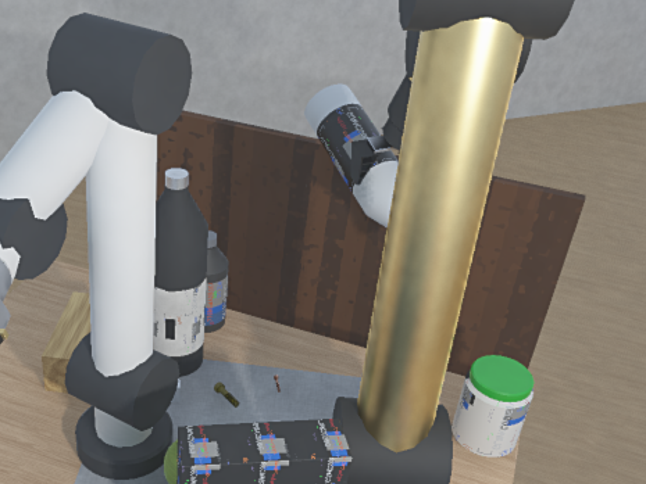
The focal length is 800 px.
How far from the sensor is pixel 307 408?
112.9cm

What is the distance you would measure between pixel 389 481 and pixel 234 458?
187 millimetres

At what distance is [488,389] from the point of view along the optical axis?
103.9 cm

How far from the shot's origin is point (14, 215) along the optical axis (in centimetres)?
76.5

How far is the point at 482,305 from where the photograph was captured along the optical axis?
139.1 cm

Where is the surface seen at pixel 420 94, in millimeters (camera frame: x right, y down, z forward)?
(81, -124, 697)

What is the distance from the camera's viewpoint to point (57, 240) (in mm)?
838

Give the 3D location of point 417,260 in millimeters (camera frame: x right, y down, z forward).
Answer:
(86, 17, 747)

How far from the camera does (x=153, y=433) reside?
39.41 inches

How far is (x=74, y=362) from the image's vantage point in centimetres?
93.3

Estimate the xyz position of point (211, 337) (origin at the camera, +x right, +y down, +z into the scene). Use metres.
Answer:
(-0.174, 0.151, 1.239)

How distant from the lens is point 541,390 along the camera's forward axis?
8.248 feet

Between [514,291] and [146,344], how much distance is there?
68.6cm

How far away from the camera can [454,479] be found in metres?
1.051
